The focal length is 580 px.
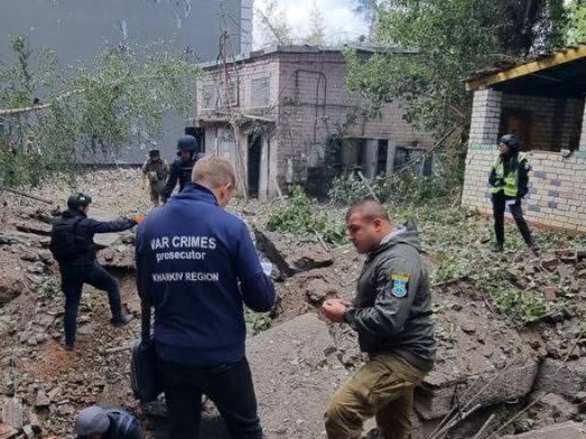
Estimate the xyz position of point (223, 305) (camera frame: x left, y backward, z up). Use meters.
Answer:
(0.32, -2.62, -0.41)

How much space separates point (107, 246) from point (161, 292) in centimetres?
572

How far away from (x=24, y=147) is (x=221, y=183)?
7.95 meters

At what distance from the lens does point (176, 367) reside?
8.55 feet

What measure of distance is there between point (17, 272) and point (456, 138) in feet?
35.1

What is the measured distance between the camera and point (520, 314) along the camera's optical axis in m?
6.56

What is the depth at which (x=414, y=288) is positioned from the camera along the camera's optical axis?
3048 millimetres

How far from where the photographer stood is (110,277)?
6418 mm

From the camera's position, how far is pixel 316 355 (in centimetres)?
579

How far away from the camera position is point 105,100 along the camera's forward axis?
10414mm

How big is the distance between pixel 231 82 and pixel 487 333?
49.7 feet

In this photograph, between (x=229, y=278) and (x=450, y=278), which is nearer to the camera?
(x=229, y=278)

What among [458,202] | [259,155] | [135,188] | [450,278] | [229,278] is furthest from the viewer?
[259,155]

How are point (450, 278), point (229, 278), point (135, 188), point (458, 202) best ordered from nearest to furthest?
1. point (229, 278)
2. point (450, 278)
3. point (458, 202)
4. point (135, 188)

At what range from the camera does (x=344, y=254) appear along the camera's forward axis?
8796 millimetres

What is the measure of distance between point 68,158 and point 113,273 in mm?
3307

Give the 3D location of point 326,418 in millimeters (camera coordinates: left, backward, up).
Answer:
(-173, -2987, -1067)

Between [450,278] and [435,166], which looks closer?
[450,278]

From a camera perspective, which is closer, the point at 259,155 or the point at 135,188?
the point at 135,188

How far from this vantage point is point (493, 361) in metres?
5.77

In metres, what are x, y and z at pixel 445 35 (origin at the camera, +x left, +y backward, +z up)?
(-3.36, -13.57, 4.00)

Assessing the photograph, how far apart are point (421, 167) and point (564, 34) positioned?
4.47m

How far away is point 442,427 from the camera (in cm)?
532
